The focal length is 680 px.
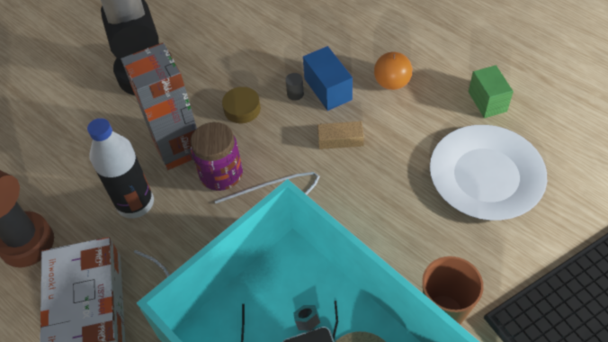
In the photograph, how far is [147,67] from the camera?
3.207ft

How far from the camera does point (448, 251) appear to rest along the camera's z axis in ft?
3.314

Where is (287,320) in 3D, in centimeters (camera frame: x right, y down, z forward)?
(-2.3, 21.0, 95.9)

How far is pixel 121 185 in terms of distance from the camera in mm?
997

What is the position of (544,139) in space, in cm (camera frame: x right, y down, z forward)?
(39.8, -5.1, 111.6)

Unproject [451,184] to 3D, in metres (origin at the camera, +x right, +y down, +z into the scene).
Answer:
(0.233, 0.022, 1.065)

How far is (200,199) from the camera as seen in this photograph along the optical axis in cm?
108.5

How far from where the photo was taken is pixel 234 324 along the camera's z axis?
960 mm

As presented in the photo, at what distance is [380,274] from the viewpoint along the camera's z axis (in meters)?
0.888

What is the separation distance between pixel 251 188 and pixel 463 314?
0.393 meters

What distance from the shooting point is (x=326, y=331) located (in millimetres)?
934

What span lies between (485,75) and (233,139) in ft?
1.430

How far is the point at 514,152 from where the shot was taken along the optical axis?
3.588 feet

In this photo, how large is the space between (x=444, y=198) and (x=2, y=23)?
91.7 centimetres

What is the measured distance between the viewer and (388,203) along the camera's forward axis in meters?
1.062
